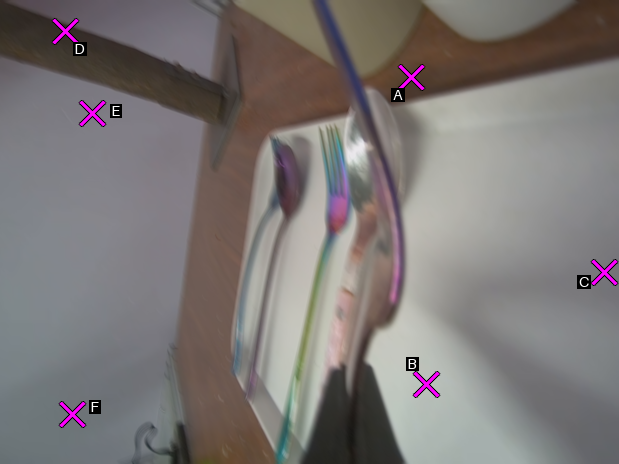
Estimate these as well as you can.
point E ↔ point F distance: 614 mm
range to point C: 64 mm
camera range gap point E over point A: 428 mm
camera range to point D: 378 mm
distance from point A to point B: 145 mm
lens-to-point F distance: 662 mm
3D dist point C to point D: 558 mm
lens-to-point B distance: 109 mm
